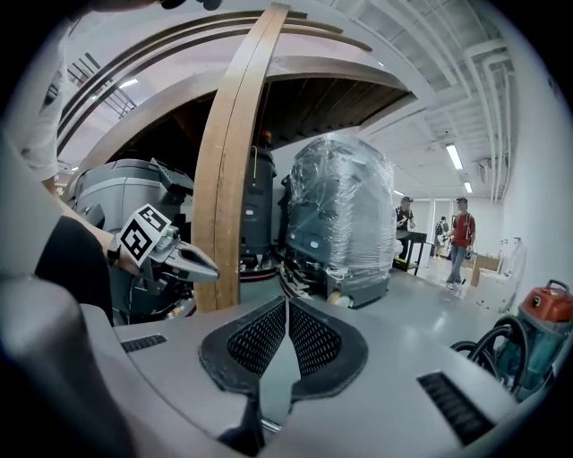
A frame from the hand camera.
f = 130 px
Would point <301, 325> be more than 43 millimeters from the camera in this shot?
yes

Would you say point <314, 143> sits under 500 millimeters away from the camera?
no

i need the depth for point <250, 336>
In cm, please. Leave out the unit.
6.4

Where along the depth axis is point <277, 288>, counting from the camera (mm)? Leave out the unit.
961

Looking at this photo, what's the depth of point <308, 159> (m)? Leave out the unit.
0.779

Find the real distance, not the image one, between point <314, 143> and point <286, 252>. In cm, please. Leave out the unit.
79.9

